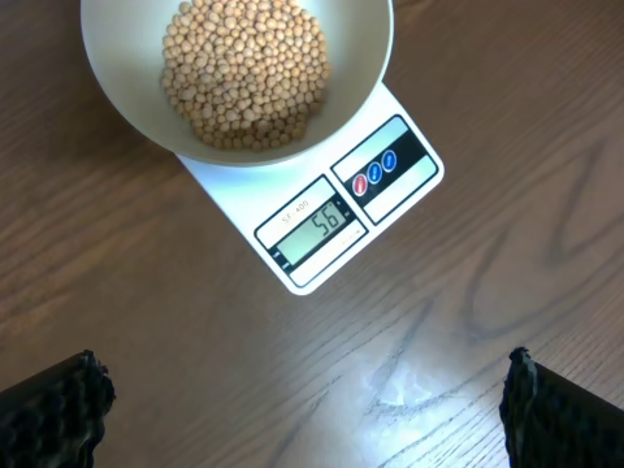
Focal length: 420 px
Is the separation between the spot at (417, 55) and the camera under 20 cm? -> No.
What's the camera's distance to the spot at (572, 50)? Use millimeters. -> Close to 355 mm.
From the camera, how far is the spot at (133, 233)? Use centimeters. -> I'd estimate 31.3 cm.
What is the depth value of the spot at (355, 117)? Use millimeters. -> That's 227 mm.
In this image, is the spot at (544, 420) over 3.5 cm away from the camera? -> Yes.
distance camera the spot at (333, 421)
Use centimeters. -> The camera is 31.8 cm from the spot at (333, 421).
